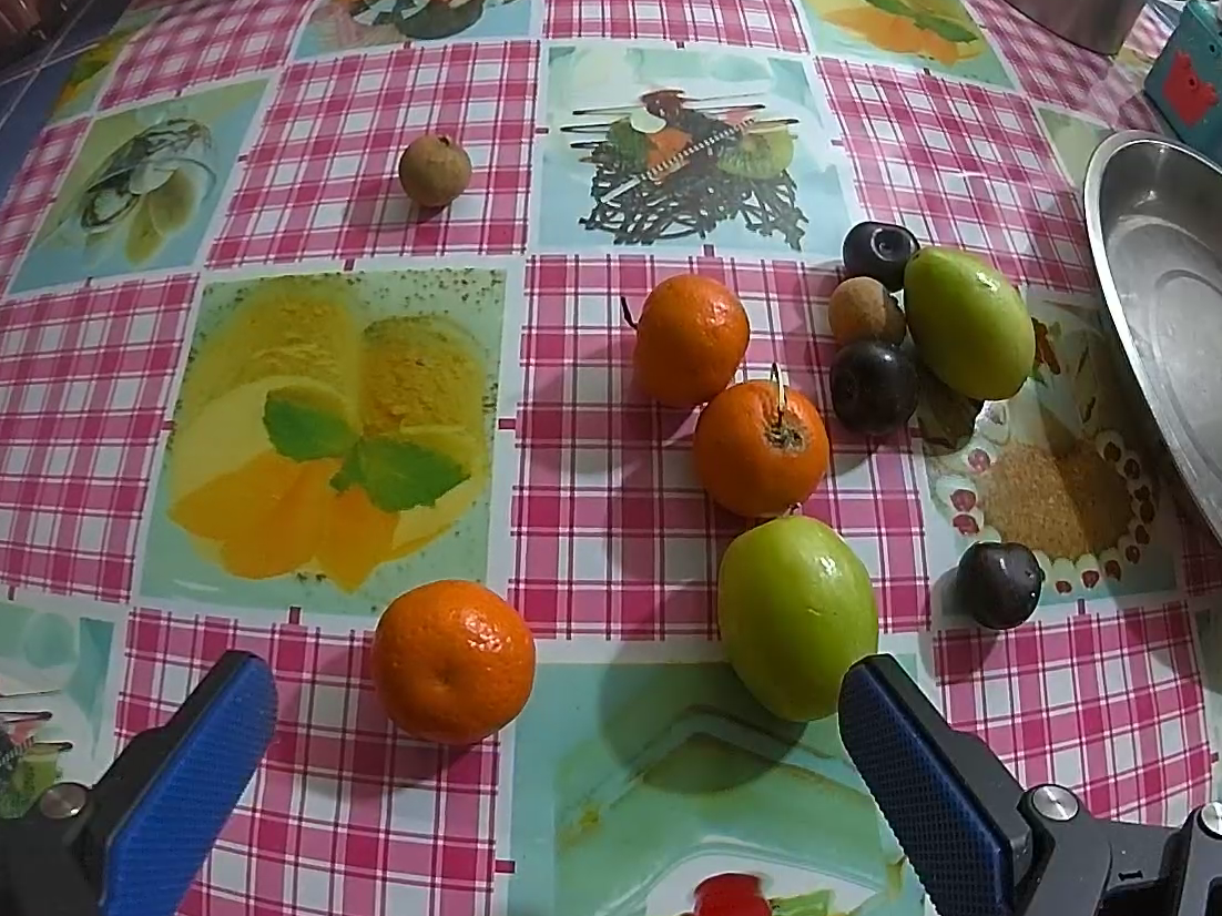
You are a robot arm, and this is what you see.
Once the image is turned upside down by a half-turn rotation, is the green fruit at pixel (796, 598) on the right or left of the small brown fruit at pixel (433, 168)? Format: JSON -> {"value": "left"}
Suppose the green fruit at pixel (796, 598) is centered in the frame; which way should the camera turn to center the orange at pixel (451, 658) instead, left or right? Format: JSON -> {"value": "left"}
